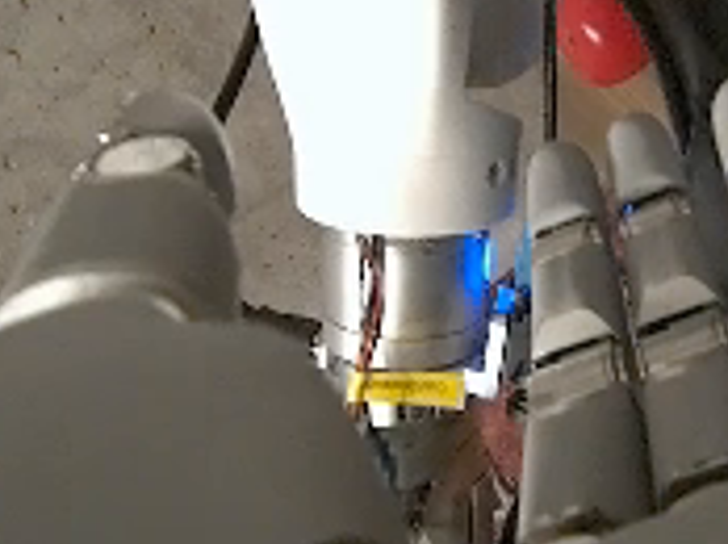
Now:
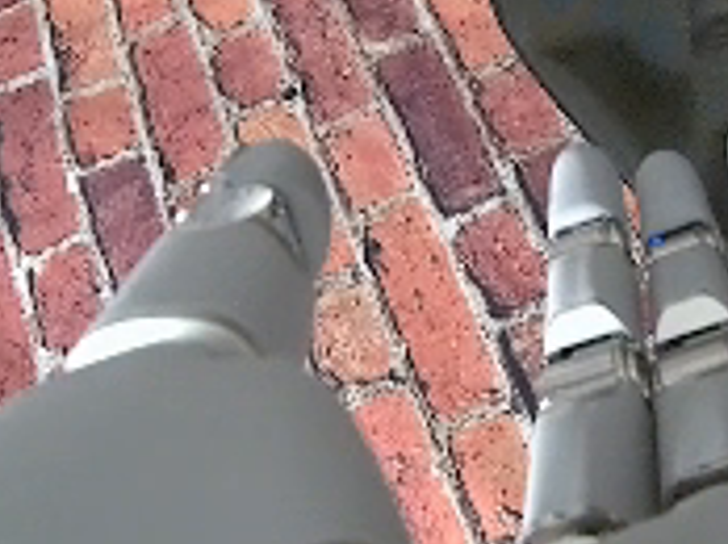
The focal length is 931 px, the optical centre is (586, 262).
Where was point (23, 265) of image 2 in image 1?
out of view
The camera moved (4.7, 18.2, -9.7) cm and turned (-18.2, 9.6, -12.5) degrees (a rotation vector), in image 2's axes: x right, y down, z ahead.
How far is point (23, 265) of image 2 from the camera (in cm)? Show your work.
Match in image 1: out of view, so can't triangulate
Depth ≈ 80.1 cm
